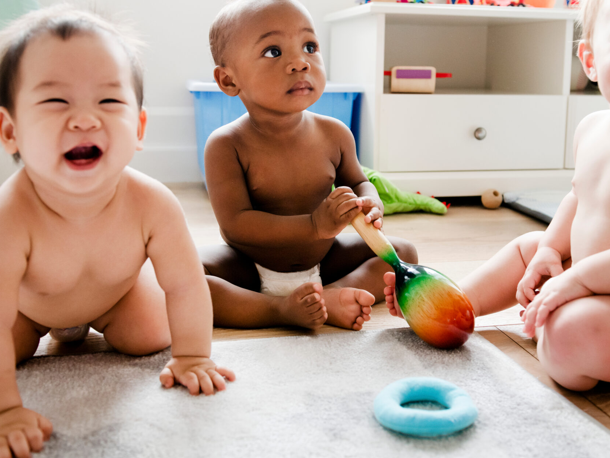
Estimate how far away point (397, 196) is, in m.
1.582
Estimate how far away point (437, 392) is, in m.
0.607
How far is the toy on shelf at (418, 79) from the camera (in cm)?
170.3
